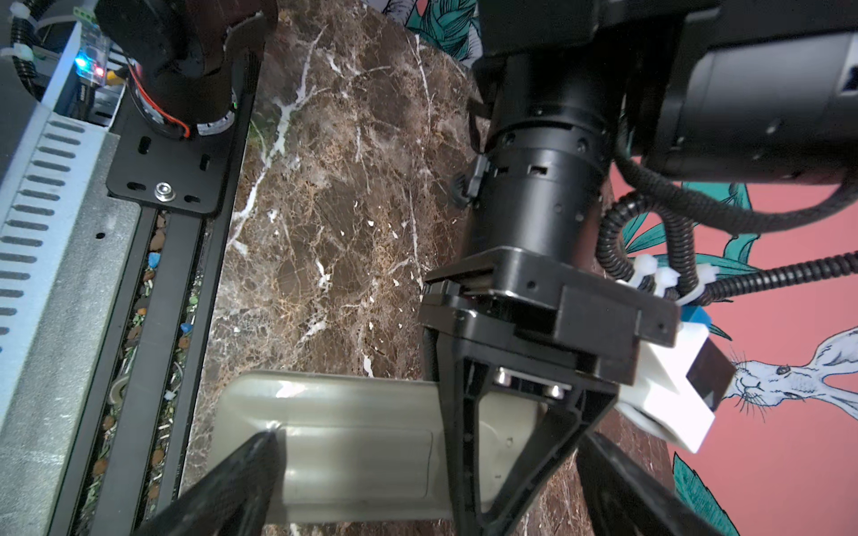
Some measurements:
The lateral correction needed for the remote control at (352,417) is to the left.
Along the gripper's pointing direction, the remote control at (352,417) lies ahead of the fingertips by 0.015 m.
